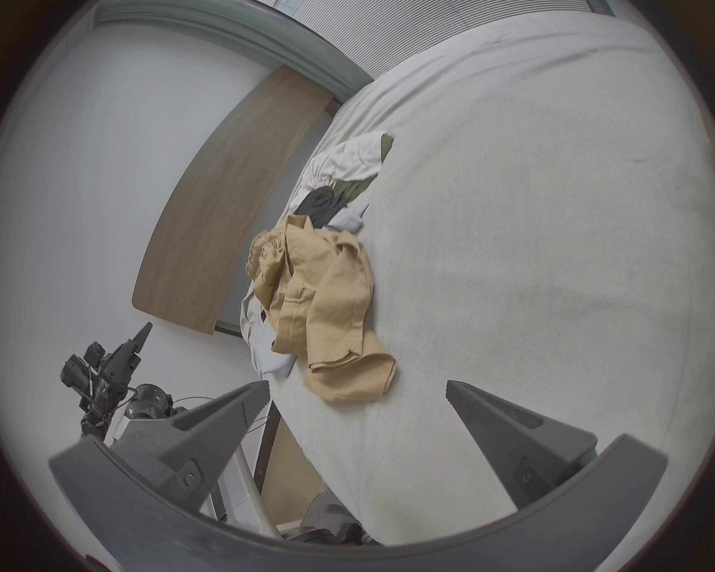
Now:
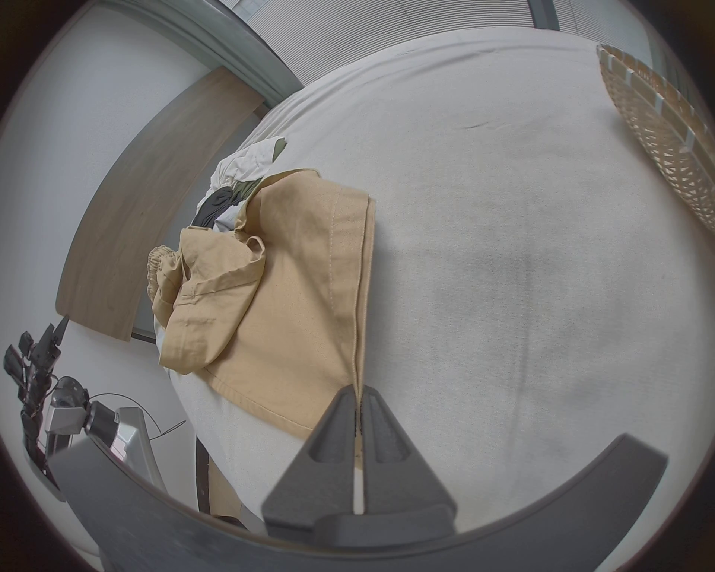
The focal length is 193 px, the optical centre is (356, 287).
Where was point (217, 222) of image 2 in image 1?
[328, 226]
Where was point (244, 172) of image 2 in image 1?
[345, 170]
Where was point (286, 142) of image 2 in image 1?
[392, 138]
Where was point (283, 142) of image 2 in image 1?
[389, 137]
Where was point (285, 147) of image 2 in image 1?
[393, 144]
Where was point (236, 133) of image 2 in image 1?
[311, 131]
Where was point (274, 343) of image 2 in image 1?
hidden
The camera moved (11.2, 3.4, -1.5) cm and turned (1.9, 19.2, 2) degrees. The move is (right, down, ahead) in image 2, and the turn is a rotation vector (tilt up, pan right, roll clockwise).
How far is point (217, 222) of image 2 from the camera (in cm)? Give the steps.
In image 1: (328, 226)
Lens distortion: too large to triangulate
Estimated depth ≈ 31.8 cm
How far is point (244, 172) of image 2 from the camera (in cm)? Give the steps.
In image 1: (345, 170)
Lens distortion: too large to triangulate
Estimated depth ≈ 39.5 cm
